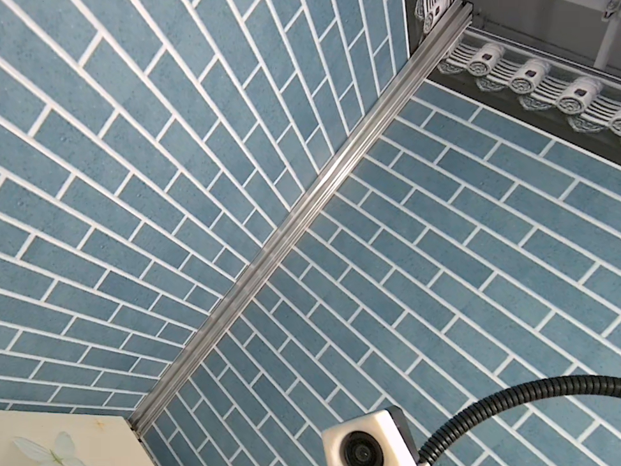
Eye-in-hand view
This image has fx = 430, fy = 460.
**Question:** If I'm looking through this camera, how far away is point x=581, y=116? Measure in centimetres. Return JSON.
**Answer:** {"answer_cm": 79.4}

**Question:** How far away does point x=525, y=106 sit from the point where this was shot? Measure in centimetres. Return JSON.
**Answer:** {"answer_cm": 82.7}

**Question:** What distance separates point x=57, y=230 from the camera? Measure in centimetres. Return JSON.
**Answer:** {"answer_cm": 48.0}

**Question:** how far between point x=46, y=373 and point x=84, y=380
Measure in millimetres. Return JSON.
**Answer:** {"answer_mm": 78}

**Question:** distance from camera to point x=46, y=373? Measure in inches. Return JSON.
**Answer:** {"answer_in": 22.2}

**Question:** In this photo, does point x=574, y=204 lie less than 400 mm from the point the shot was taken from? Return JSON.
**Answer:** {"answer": false}

